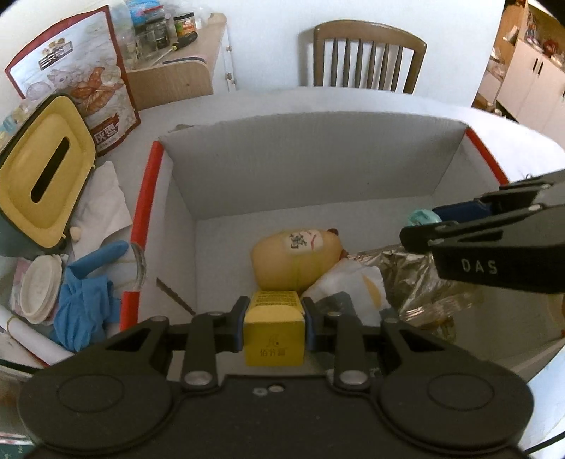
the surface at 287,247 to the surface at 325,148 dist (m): 0.09
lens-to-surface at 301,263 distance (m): 0.19
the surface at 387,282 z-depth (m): 0.18
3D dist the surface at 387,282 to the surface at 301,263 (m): 0.06
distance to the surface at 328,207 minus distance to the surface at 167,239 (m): 0.09
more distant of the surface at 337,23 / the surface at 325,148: surface at 337,23
